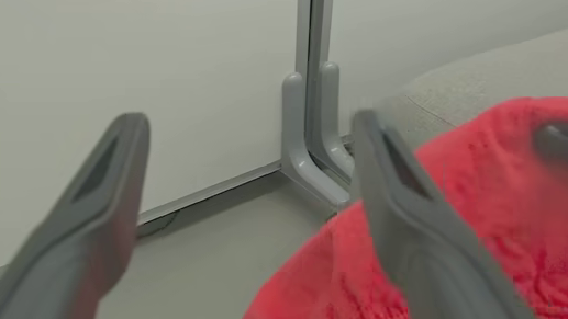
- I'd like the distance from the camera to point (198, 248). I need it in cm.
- It's roughly 88.0 centimeters from the lens.
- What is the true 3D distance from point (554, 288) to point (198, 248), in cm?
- Somewhere around 76.6 centimeters.
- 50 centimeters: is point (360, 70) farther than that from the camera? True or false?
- True
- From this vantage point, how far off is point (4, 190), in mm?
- Point (4, 190) sits about 679 millimeters away.
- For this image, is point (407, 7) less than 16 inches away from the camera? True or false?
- False
